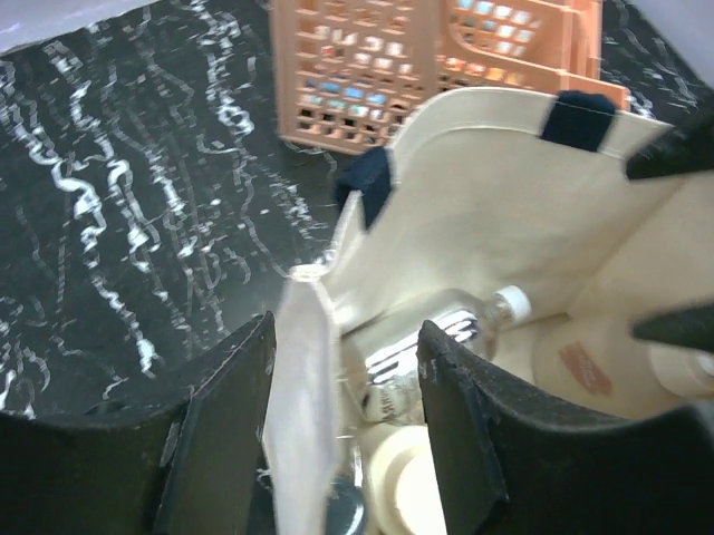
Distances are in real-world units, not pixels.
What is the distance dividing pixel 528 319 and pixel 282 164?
0.29 meters

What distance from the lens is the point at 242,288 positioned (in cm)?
40.9

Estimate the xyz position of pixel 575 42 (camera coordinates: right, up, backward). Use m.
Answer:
(0.242, 0.244, -0.462)

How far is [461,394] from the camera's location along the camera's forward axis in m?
0.09

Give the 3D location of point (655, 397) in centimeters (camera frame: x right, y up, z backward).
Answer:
(20.4, -8.4, -28.7)

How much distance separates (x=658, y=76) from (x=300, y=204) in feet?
1.57

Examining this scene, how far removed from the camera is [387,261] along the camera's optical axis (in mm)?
322

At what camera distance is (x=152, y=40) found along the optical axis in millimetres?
475

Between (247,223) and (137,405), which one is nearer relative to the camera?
(137,405)

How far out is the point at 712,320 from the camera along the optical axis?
0.528ft

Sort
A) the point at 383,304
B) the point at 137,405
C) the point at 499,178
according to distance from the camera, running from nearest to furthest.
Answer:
the point at 137,405, the point at 499,178, the point at 383,304

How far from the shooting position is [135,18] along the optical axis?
48.1 centimetres

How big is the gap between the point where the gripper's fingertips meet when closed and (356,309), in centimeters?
17.2

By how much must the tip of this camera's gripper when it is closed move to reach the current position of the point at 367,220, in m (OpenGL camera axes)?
(0.011, 0.045, -0.074)

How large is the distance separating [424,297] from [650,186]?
17.7cm

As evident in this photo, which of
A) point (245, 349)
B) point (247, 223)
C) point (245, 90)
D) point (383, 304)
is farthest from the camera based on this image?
point (245, 90)

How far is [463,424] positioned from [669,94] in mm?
628

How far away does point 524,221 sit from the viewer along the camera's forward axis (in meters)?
0.34

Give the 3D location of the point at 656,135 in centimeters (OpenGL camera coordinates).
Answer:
(15.0, 6.6, -21.1)

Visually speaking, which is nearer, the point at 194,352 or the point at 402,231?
the point at 402,231

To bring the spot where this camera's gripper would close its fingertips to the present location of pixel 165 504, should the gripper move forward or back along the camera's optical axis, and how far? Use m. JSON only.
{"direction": "back", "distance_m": 0.083}

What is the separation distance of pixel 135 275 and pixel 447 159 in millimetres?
295

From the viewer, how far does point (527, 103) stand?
26.6 centimetres

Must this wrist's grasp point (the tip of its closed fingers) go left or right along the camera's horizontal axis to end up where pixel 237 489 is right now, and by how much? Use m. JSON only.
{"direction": "left", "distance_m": 0.025}

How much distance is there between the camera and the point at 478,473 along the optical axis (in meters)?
0.08

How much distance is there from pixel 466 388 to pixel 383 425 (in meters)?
0.25

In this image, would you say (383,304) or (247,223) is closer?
(383,304)
